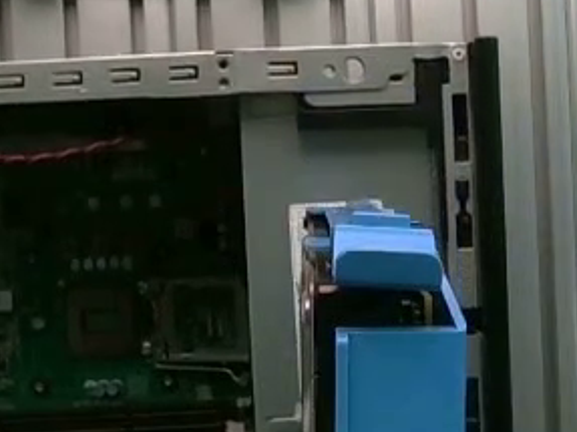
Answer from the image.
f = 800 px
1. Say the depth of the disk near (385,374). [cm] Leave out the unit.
12.0
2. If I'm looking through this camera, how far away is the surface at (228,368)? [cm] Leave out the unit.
46.1
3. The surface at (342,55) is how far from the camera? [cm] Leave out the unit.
30.0
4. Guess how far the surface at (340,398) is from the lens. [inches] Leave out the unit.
4.7
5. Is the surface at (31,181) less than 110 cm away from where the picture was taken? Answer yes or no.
yes
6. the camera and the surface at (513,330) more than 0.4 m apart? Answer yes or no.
yes
